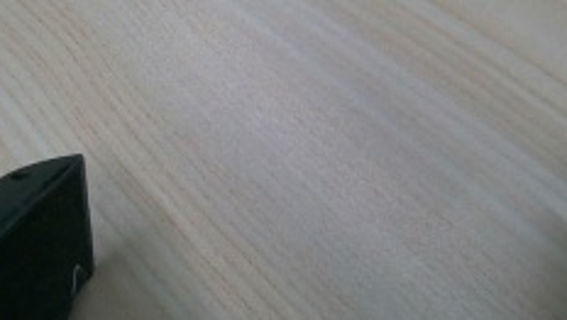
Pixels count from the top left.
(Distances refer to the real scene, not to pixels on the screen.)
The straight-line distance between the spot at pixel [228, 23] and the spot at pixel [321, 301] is 7 centimeters.
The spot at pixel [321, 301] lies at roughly 10 centimeters from the camera.
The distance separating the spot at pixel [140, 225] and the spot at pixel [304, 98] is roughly 4 centimeters.
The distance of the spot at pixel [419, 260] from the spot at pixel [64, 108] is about 8 centimeters.
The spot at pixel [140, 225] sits 10 centimeters from the camera.
